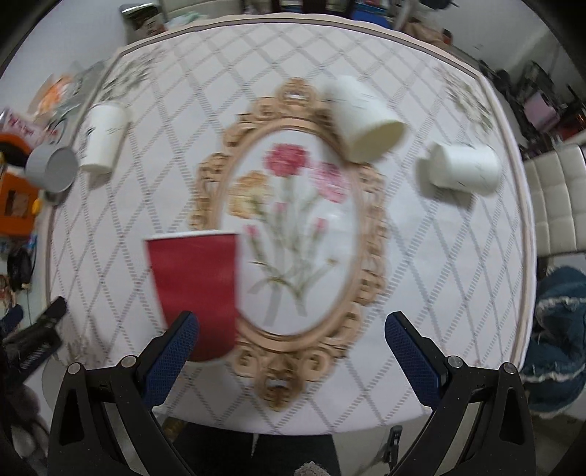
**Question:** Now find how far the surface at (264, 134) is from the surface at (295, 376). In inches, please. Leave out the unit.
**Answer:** 10.6

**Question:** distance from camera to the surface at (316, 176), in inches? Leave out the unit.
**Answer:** 9.1

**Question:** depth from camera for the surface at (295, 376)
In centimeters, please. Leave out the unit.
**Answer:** 21.3

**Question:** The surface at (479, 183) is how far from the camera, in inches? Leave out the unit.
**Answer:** 7.4

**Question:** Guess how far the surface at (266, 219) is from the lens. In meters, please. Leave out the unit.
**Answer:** 0.227

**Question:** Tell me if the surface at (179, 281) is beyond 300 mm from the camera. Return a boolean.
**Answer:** false

